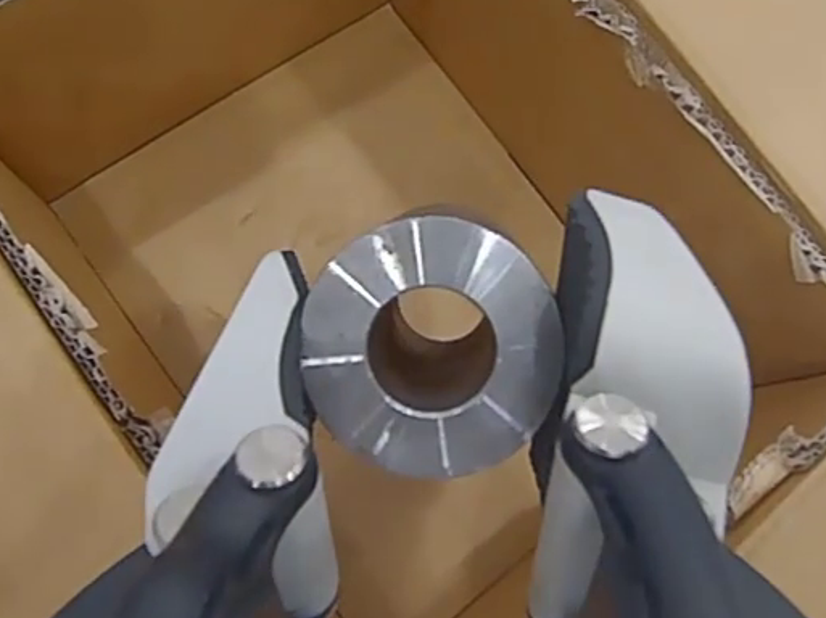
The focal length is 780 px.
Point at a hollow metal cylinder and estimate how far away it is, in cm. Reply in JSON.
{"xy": [446, 403], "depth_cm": 11.0}
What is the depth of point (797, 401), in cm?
30.8
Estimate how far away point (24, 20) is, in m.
0.278
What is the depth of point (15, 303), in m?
0.229
